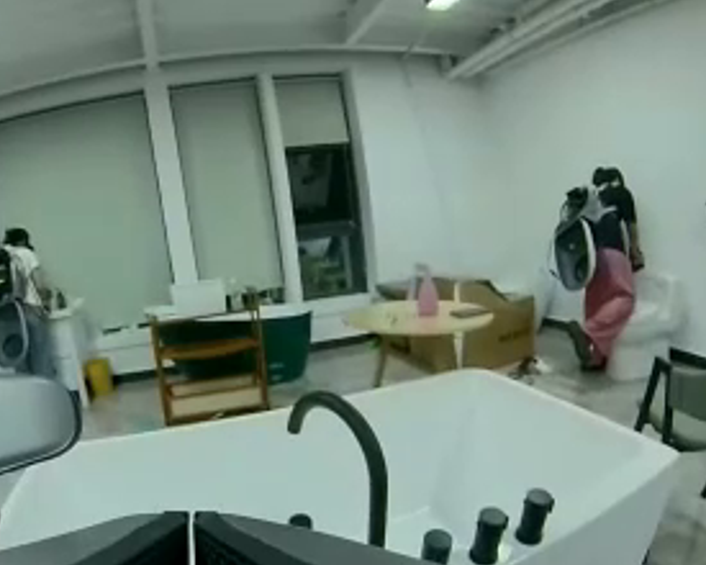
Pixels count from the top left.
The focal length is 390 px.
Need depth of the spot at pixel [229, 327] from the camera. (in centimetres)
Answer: Roughly 245.6 centimetres from the viewpoint.
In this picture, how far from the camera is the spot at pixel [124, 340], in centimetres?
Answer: That's 280.9 centimetres.
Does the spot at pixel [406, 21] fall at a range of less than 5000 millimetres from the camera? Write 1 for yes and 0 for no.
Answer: 1
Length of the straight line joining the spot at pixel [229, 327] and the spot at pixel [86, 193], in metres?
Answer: 1.734 metres or so.
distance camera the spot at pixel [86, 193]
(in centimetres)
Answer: 265.2 centimetres.
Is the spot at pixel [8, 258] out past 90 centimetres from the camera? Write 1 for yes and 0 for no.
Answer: 1
